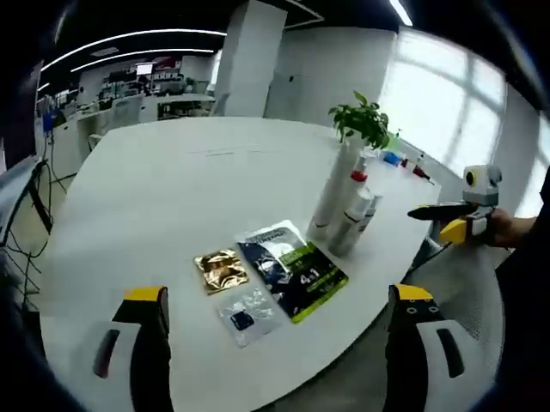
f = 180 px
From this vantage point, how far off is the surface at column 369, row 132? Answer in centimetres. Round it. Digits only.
85
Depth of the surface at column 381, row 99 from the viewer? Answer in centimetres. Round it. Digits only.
189
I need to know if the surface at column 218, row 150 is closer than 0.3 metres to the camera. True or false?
false
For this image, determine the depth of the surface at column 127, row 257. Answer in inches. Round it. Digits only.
8
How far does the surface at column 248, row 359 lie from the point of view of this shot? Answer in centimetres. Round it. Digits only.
14
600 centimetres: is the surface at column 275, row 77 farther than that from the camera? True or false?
false
